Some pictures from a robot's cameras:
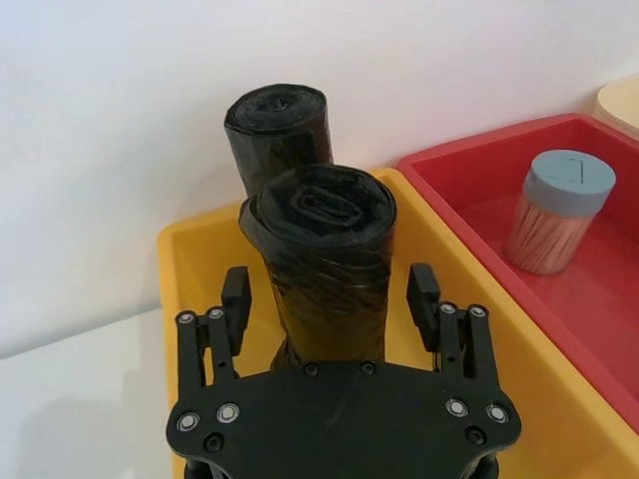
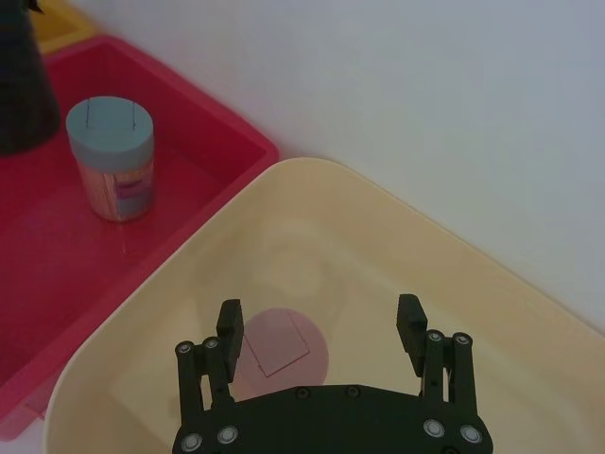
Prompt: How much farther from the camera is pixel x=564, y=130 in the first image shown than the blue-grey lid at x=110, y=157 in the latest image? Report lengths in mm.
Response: 134 mm

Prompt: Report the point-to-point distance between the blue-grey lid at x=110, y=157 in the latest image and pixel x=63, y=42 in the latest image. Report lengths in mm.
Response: Approx. 124 mm

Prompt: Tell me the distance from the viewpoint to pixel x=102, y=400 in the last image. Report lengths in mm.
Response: Approx. 216 mm

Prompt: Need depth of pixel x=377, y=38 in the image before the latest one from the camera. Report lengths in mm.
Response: Approx. 257 mm

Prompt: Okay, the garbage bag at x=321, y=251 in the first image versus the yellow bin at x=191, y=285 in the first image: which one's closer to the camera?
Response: The garbage bag

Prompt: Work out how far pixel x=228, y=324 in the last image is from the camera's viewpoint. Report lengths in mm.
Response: Approx. 153 mm

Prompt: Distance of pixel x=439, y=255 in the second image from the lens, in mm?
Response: Approx. 279 mm

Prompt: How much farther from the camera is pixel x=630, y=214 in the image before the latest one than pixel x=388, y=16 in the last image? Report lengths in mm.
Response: 131 mm

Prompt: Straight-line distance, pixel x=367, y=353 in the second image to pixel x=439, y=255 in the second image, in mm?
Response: Approx. 92 mm

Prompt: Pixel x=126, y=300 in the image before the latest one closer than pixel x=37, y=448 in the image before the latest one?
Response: No

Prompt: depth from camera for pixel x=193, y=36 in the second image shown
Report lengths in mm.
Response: Approx. 268 mm

